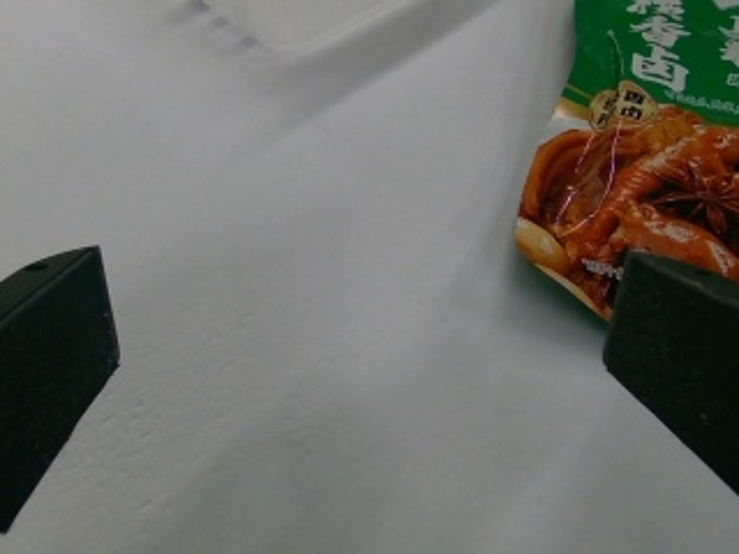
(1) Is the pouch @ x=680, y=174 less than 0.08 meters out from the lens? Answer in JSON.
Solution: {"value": false}
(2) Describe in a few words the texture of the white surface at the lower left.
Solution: Slightly rough, with small dents
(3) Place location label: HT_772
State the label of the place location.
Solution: The place location label is HT_772.
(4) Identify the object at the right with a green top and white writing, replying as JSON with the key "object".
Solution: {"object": "food packet"}
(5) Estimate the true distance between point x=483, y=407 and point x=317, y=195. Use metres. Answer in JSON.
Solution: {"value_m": 0.095}
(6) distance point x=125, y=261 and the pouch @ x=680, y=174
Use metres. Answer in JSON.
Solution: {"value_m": 0.189}
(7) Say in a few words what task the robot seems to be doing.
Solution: Possibly picking up a packaged item
